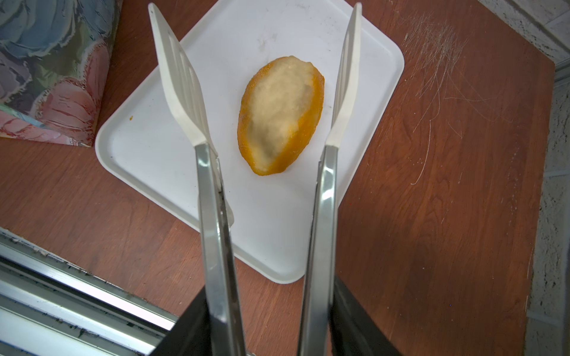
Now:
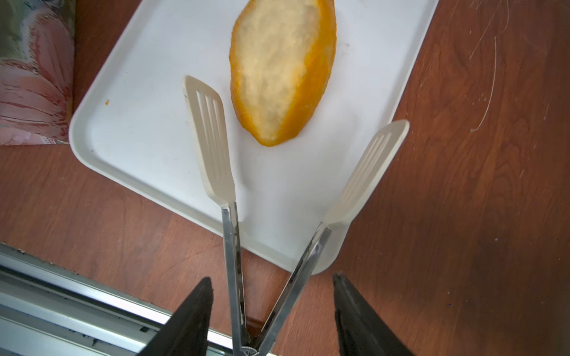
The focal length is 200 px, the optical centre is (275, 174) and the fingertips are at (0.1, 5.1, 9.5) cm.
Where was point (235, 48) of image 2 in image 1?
[249, 100]
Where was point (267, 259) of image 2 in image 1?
[252, 267]
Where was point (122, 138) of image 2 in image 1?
[141, 149]
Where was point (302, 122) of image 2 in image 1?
[288, 162]
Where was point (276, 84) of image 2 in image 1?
[275, 133]
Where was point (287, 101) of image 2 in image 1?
[281, 146]
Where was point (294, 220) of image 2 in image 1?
[276, 238]
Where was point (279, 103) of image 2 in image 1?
[274, 146]
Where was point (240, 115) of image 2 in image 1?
[242, 147]
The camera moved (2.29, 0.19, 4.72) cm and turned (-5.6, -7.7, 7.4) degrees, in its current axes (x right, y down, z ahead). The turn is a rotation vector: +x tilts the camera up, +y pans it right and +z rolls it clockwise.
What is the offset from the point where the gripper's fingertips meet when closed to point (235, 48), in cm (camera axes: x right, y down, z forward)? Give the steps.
Match in image 1: (249, 100)
Lens distortion: small
Corrected for the turn = (249, 100) rotated by (5.6, 7.7, -7.4) degrees = (265, 80)
Parallax in y = 80 − 48 = 32 px
Pixels from centre = 80 − 174 = -94 px
Depth = (focal length × move down − pixels from centre × move ahead) / parallax = (200 × 0.19 − (-94) × 4.72) / 32 = (38 − (-443.68)) / 32 = 481.68 / 32 = 15.1 cm
Right of the camera ≈ -2.9 cm
Down from the camera ≈ -8.8 cm
From the fingertips = (right, down, depth) − fingertips = (-2.9, -8.8, 15.1) − (0.1, 5.1, 9.5) = (-3.0, -13.9, 5.6) cm
Is that point where the fingertips would close? no
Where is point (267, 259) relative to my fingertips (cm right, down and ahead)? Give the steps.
Match in image 1: (252, 267)
Lens distortion: small, but non-square pixels can throw off triangulation
Depth ≈ 18.4 cm
Right of the camera ≈ -0.7 cm
Down from the camera ≈ 7.2 cm
From the fingertips = (right, down, depth) − fingertips = (-0.7, 7.2, 18.4) − (0.1, 5.1, 9.5) = (-0.8, 2.1, 8.9) cm
Is that point where the fingertips would close? no
